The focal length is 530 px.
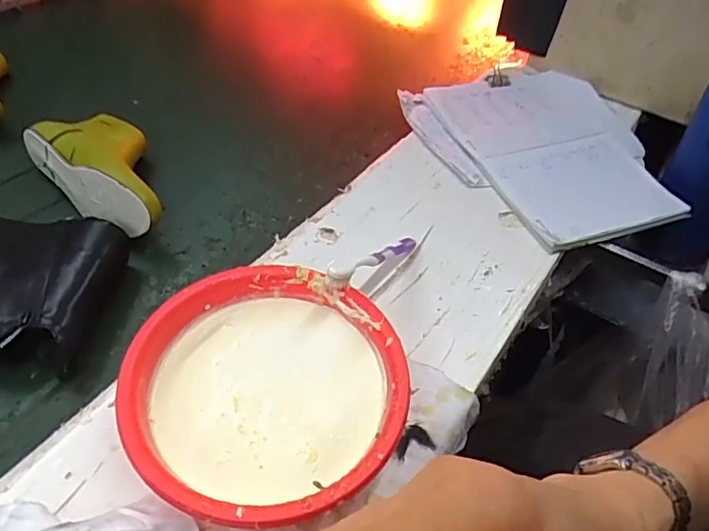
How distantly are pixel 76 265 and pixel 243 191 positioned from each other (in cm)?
21.3

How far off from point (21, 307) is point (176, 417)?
20.7 cm

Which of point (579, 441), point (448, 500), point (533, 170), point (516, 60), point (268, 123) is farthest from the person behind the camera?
point (268, 123)

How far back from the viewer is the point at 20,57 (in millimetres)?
1024

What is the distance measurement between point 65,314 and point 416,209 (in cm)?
36.4

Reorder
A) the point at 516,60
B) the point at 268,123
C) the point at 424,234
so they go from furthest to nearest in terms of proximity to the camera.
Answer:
the point at 268,123
the point at 516,60
the point at 424,234

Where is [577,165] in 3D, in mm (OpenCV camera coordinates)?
(279, -125, 660)

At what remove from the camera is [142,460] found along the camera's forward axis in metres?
0.320

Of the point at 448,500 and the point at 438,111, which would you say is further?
the point at 438,111

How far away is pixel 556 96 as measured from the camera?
0.764 meters

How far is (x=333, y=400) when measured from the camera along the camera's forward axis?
0.382 metres

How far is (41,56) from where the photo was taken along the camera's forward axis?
40.89 inches

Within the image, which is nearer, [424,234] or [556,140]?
[424,234]

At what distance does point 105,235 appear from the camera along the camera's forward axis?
527mm

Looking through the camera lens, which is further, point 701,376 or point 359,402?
point 701,376

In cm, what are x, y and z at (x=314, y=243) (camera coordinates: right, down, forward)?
(-4.1, -2.3, 54.6)

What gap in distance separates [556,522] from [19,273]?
0.504 metres

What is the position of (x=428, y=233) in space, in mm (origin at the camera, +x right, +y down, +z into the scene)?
(79, -35, 570)

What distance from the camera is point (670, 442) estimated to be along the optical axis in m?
0.297

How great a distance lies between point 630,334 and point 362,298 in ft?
1.265

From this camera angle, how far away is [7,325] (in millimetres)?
448

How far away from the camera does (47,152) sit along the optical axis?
611 mm

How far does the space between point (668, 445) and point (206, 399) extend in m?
0.290
